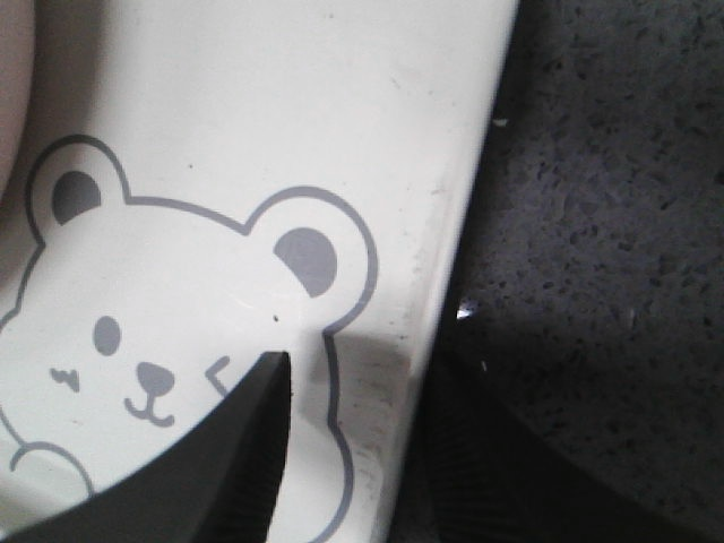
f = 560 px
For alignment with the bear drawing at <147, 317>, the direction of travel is left.
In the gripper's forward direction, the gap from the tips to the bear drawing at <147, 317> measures 30 mm.
